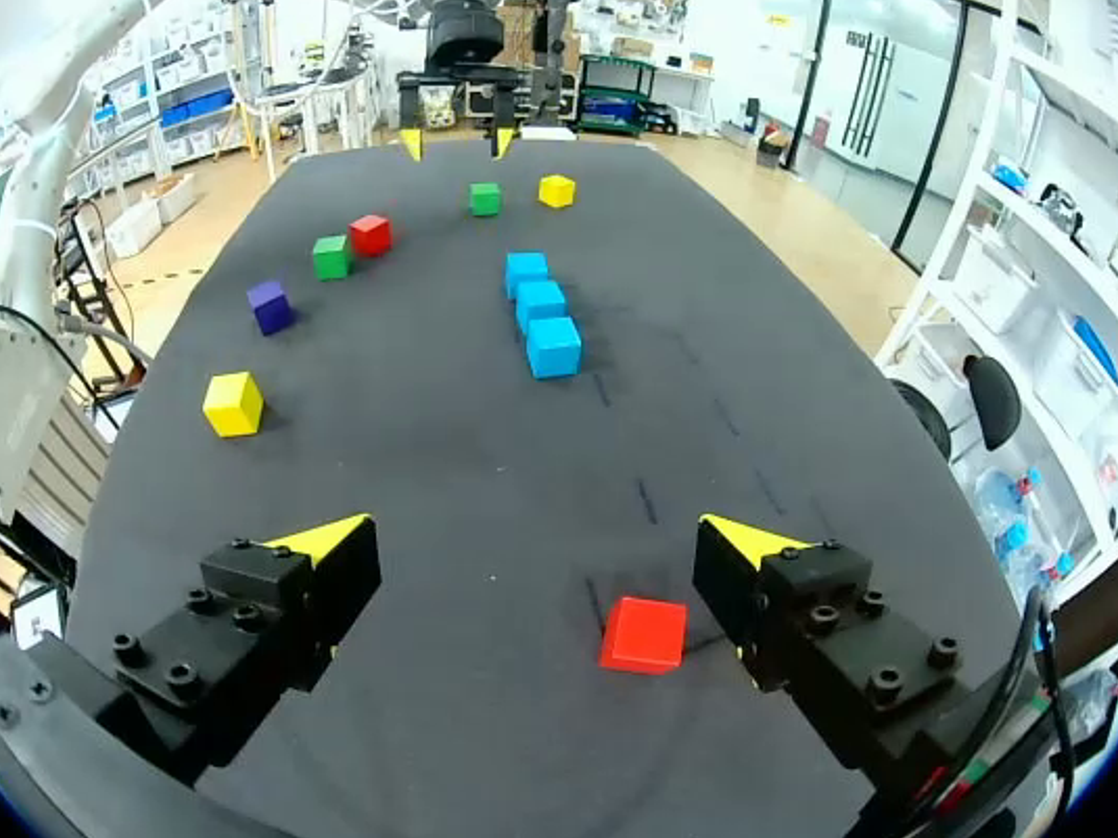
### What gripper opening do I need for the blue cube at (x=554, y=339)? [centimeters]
about 3.6 cm

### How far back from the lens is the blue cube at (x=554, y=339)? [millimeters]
about 292 mm

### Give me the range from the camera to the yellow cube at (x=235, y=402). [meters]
about 0.221 m

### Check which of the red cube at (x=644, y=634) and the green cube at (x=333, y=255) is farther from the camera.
the green cube

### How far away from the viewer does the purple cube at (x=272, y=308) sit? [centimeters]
about 30.1 cm

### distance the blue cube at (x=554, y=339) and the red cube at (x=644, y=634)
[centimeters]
about 19.1 cm

